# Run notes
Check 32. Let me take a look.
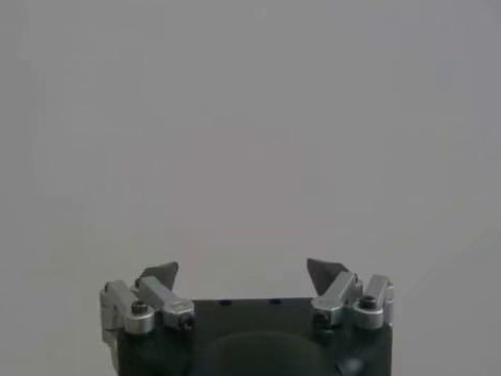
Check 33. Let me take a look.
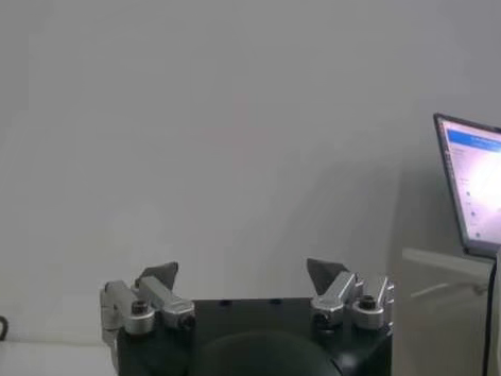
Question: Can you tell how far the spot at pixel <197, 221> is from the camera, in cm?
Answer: 58.7

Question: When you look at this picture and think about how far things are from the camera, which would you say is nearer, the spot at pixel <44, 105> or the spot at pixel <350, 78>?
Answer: spot at pixel <44, 105>

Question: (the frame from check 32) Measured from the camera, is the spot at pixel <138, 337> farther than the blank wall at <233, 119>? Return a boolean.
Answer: false

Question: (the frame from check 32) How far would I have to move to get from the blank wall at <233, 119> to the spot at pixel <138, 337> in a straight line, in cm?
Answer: 32.8

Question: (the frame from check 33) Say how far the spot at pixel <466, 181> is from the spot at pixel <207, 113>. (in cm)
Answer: 45.3

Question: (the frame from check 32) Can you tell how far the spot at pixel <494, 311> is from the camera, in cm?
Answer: 45.0

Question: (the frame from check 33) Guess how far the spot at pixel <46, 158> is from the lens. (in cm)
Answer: 52.0

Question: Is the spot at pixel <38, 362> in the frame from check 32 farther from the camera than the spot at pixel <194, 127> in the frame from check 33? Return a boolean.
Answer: false

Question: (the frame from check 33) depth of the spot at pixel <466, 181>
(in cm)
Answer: 60.5

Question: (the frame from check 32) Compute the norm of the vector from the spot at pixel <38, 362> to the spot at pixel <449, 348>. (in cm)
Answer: 50.6

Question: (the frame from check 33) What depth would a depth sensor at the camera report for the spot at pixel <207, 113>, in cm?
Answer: 59.2

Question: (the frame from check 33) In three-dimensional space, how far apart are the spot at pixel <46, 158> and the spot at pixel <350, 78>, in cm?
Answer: 54.9

